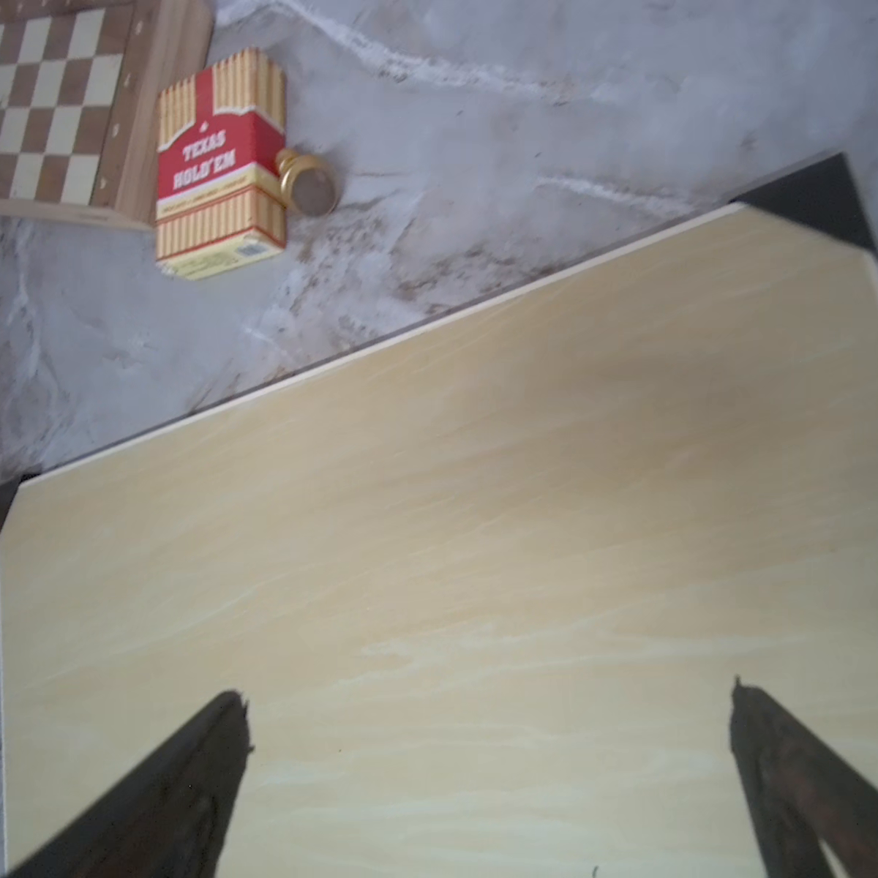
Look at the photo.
sideways move needed to align with the large pale board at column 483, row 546?
left 4 millimeters
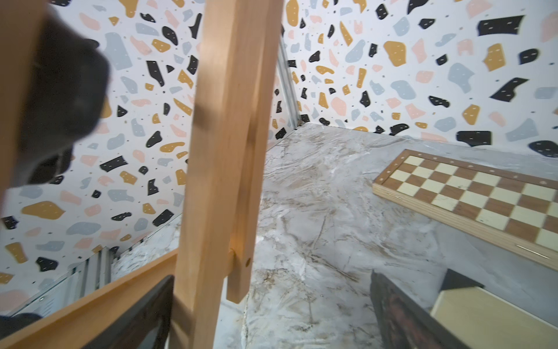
sideways move needed to align with the brown-and-cream chequered chessboard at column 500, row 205?
right 308 millimeters
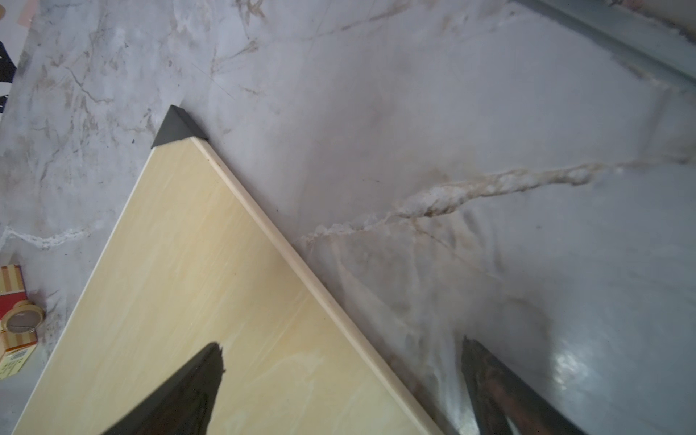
sideways move needed to align with the large pale board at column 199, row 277?
left 94 millimeters
